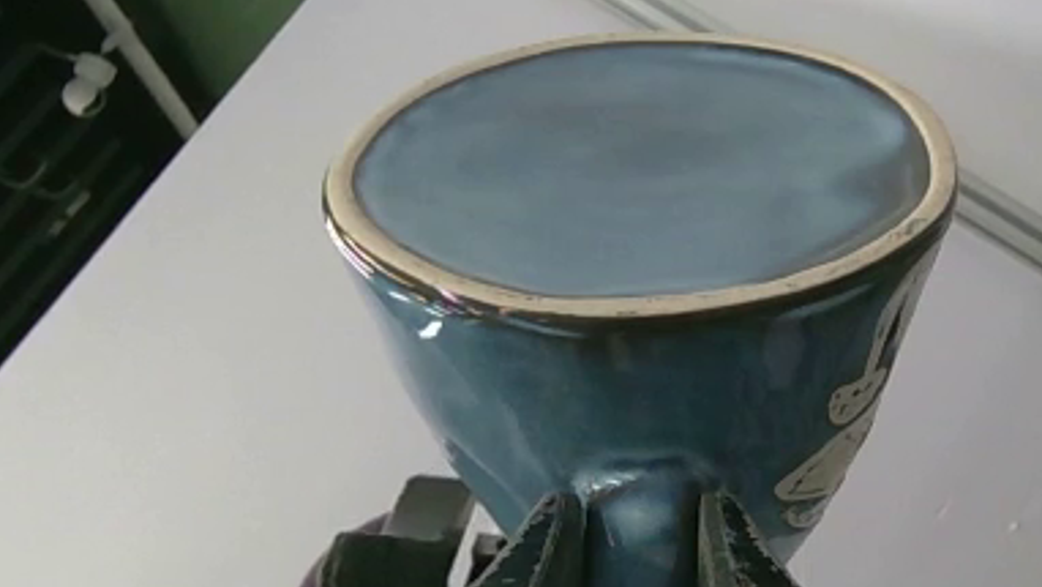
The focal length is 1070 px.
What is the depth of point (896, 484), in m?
0.850
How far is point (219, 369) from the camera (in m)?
0.813
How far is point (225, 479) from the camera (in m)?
0.797
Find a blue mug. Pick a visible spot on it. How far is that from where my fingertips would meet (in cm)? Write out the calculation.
Where the fingertips would meet: at (644, 514), depth ≈ 14.9 cm
Blue mug: at (636, 252), depth ≈ 14.3 cm
Forward = object depth - fingertip depth = 14.3 - 14.9 = -0.6 cm
Right of the fingertips ≈ -0.1 cm
Down from the fingertips ≈ -3.6 cm
Total distance = sqrt(forward^2 + right^2 + down^2) = sqrt((-0.6)^2 + (-0.1)^2 + (-3.6)^2) = 3.7 cm
